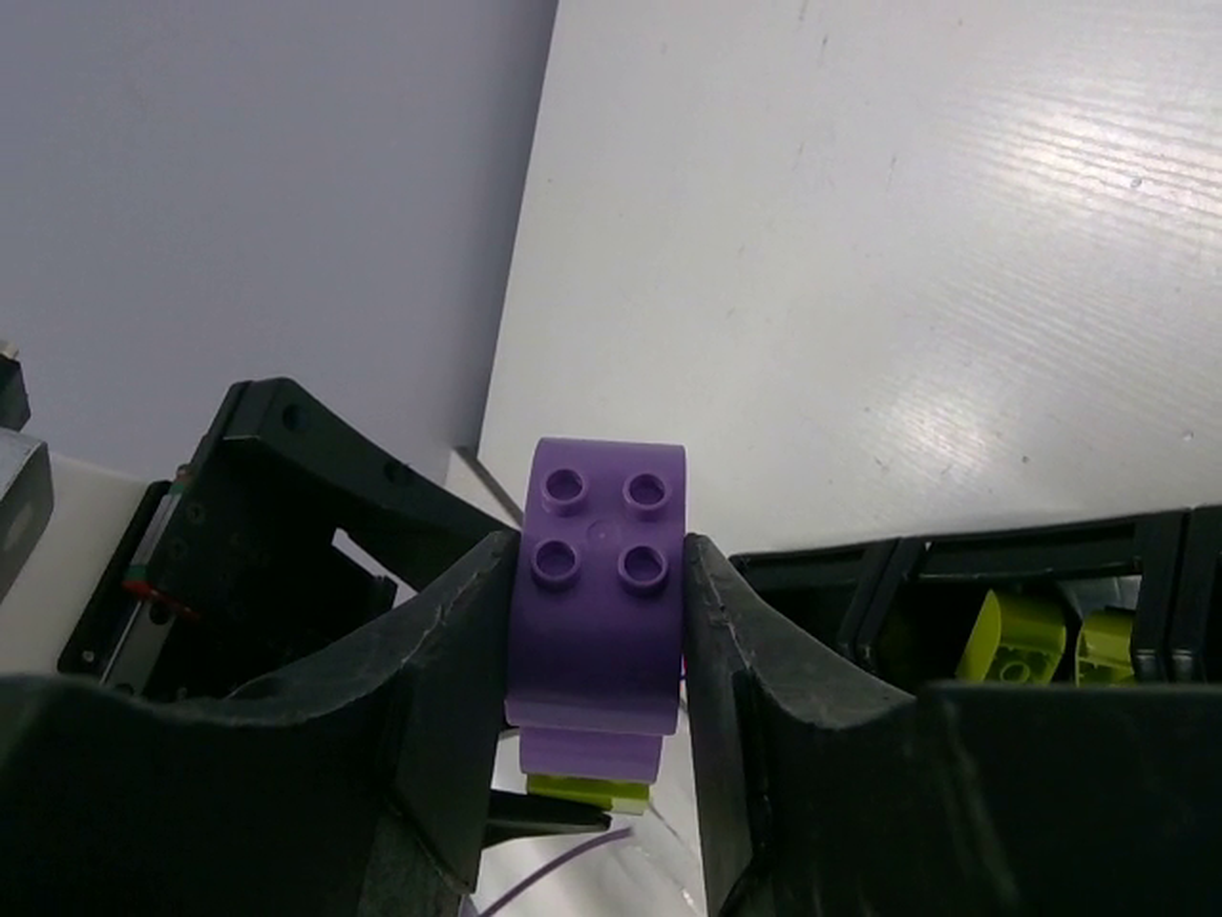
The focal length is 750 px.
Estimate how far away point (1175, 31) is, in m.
0.280
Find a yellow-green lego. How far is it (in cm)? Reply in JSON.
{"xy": [1016, 644], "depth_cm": 32.0}
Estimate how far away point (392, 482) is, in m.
0.215
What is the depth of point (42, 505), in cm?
15.6
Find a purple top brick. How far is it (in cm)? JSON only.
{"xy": [596, 619], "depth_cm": 13.4}
